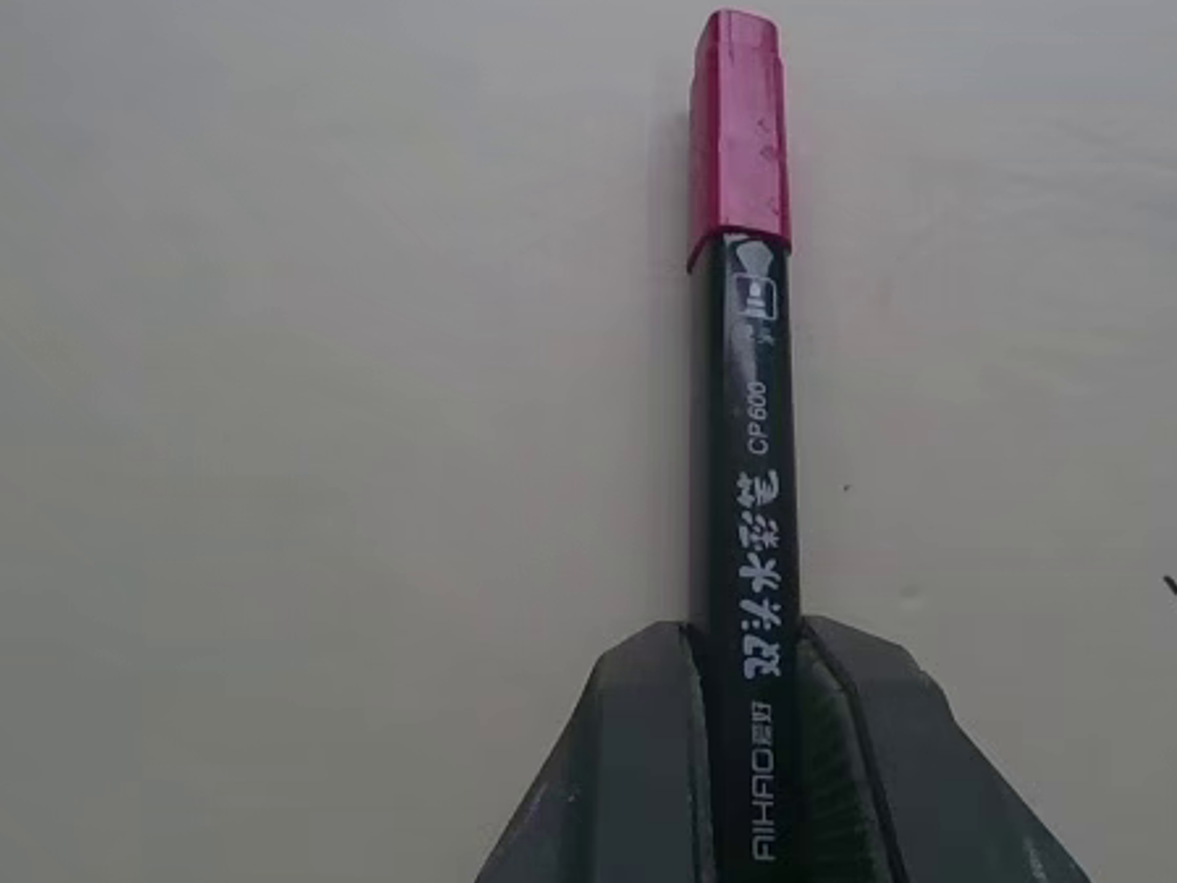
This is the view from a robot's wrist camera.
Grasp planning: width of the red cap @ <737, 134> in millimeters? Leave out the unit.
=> 11
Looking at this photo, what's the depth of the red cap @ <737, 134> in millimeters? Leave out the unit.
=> 118
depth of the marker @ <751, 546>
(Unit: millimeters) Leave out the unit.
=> 100
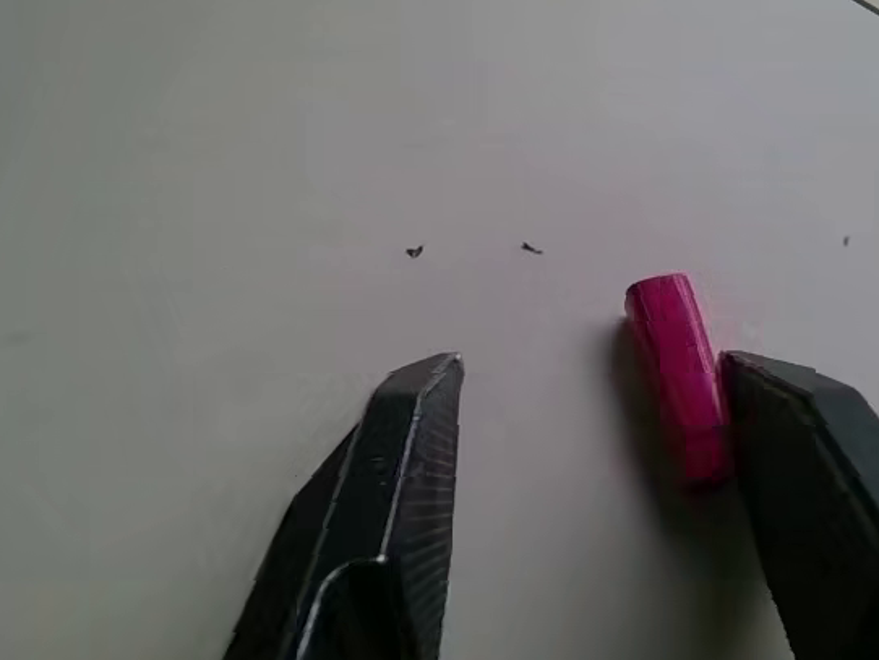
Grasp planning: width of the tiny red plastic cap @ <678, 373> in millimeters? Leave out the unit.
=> 10
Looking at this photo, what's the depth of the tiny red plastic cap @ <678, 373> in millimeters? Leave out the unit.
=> 98
